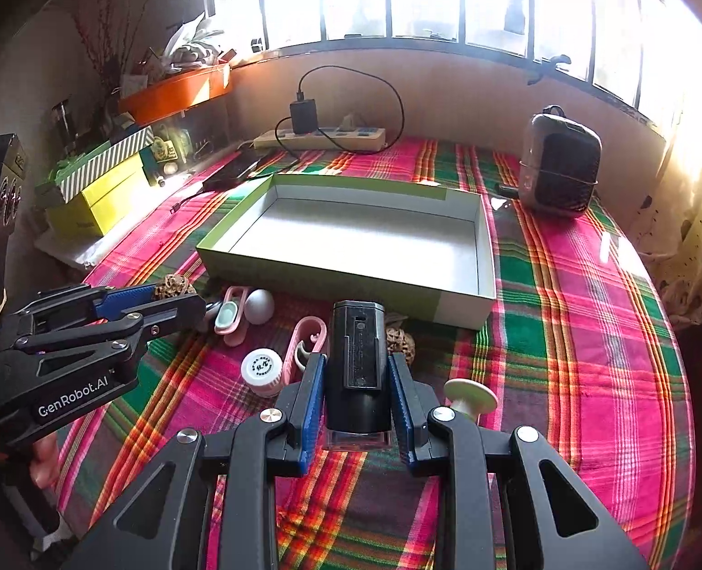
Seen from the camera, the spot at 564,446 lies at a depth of 11.8 cm.
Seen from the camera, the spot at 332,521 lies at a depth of 10.9 cm.
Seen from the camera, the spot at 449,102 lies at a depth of 43.9 cm.
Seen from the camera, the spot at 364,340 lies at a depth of 11.4 cm.
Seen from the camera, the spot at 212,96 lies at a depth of 43.9 cm.
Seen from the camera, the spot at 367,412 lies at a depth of 9.5 cm.
